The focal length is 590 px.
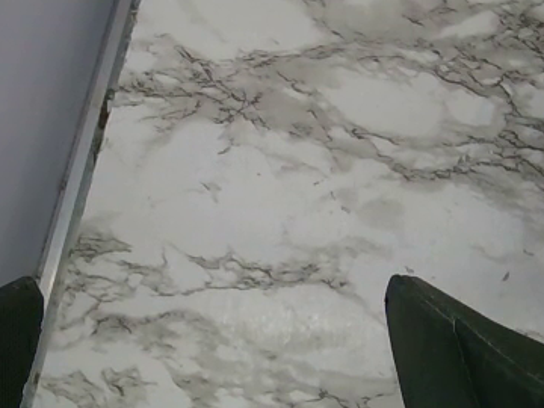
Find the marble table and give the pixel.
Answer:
(358, 118)

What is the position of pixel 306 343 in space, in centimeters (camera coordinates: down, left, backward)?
(8.3, -2.0, -35.3)

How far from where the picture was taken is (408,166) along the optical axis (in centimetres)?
38.3

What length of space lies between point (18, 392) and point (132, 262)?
256mm

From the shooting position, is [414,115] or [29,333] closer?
[29,333]

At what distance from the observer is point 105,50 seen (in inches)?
18.20

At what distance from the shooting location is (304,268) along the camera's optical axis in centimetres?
36.9

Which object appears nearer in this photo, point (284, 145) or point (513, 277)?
point (513, 277)

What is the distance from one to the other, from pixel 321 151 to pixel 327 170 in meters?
0.01

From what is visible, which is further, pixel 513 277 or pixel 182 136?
pixel 182 136

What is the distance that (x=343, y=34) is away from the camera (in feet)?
1.38

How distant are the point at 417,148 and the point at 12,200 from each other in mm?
272

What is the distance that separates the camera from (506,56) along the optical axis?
401mm

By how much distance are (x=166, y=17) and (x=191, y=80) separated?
61 mm

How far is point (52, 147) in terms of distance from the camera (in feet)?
1.41

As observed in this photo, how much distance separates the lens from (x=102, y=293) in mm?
378

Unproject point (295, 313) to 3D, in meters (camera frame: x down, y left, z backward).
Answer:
(0.067, -0.014, -0.360)

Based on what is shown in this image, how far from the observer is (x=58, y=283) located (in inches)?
15.48
